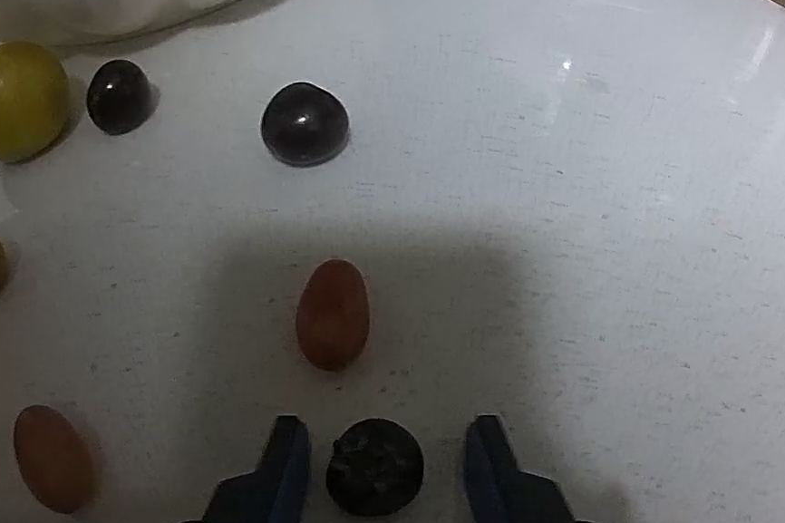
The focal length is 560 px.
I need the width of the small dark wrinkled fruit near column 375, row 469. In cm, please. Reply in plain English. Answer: The span of the small dark wrinkled fruit near column 375, row 469 from edge to edge is 2.0 cm.
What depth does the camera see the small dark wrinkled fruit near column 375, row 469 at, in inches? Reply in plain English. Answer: The range from the camera to the small dark wrinkled fruit near column 375, row 469 is 4.5 in.
